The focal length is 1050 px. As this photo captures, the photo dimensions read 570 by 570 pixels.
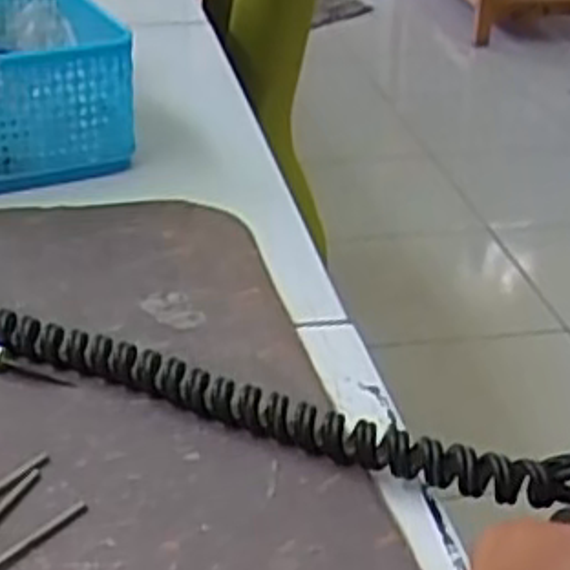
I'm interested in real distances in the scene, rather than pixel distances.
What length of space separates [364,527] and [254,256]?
16.2 centimetres

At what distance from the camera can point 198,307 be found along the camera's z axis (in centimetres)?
39.5

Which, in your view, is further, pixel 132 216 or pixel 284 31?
pixel 284 31

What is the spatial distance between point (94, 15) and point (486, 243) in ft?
6.67

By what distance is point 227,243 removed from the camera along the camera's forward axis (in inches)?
17.27

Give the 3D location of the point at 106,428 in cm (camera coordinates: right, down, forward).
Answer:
(-5.5, 4.5, 32.5)

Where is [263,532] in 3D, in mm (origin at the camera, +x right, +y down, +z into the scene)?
(-6, 68, 289)

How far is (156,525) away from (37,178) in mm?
239

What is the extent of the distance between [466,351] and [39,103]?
4.806 feet

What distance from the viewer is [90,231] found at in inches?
17.63

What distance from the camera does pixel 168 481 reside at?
305mm

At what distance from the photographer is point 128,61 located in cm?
48.7

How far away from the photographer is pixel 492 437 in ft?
6.13

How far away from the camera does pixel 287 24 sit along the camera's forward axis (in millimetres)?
1107

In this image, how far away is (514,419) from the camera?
74.10 inches

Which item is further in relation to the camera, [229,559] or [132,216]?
[132,216]

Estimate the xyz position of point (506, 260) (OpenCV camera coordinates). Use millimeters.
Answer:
(513, -56, 2479)

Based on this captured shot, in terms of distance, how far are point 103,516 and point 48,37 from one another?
0.35 metres

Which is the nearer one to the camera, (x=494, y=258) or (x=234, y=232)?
(x=234, y=232)

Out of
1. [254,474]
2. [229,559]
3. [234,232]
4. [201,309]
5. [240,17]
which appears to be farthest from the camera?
[240,17]

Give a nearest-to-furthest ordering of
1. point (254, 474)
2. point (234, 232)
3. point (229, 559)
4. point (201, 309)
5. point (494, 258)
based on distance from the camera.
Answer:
point (229, 559) → point (254, 474) → point (201, 309) → point (234, 232) → point (494, 258)

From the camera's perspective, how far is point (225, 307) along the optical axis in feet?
1.29

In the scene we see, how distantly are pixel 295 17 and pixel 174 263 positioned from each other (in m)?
0.74
